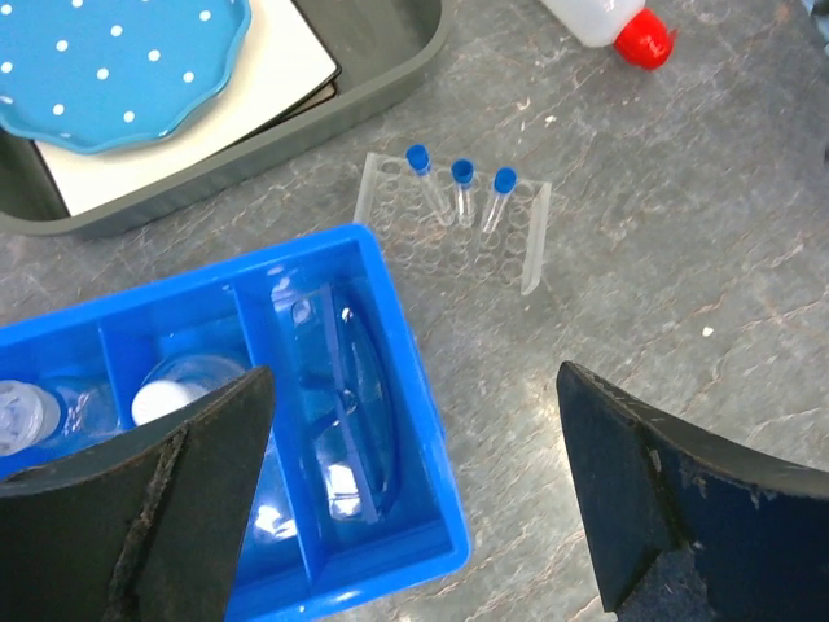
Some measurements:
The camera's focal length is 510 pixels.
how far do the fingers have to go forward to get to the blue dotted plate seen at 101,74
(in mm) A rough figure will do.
267 millimetres.

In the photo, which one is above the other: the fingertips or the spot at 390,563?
The fingertips.

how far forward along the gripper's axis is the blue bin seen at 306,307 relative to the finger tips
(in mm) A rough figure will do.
150 millimetres.

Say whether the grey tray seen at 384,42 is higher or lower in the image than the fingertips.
Higher.

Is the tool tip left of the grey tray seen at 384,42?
No.

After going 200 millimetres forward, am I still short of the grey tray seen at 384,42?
Yes.

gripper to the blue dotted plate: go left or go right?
Left.

